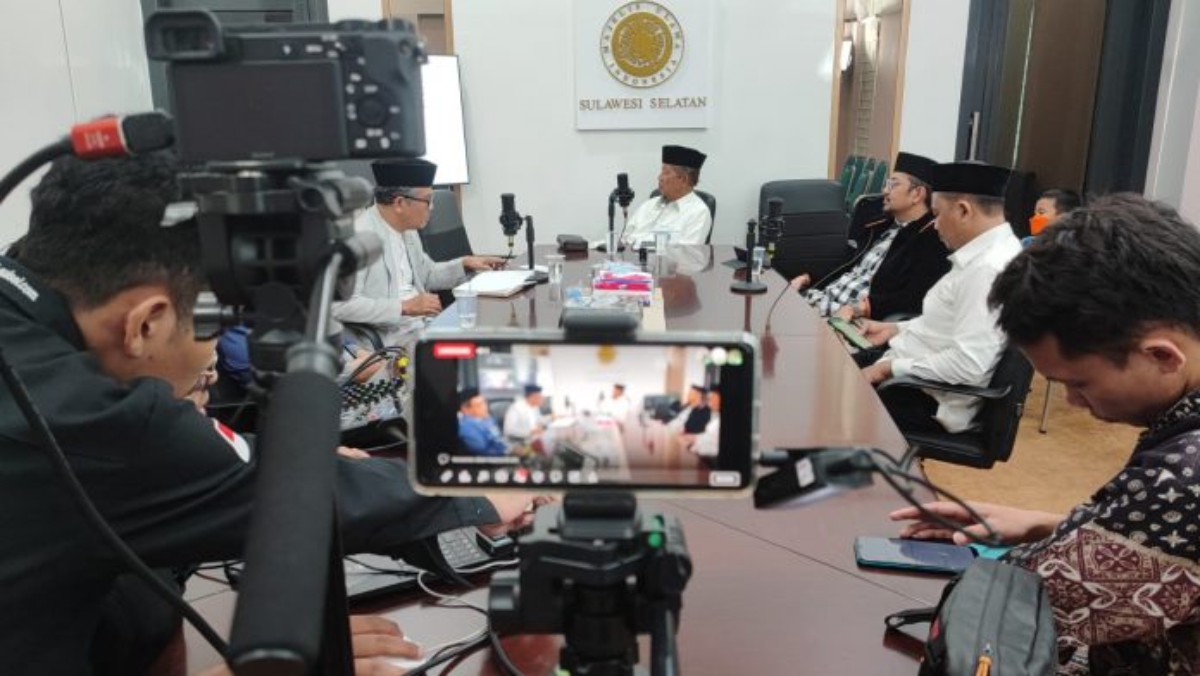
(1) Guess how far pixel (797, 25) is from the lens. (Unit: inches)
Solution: 211.5 inches
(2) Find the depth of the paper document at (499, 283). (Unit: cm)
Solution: 366.3 centimetres
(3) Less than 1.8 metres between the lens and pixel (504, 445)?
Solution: Yes
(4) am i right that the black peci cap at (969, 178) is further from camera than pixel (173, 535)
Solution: Yes
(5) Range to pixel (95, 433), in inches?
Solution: 62.4 inches
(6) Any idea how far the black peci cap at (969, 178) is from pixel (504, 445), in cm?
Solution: 217.7 centimetres
